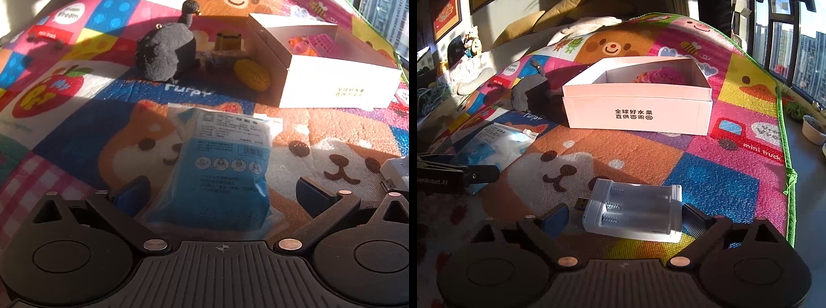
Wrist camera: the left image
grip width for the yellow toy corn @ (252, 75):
3.2 cm
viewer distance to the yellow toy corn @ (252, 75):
28.5 cm
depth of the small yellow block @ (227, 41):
33.9 cm
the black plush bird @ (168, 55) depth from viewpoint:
25.9 cm
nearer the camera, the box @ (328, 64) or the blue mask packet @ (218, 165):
the blue mask packet
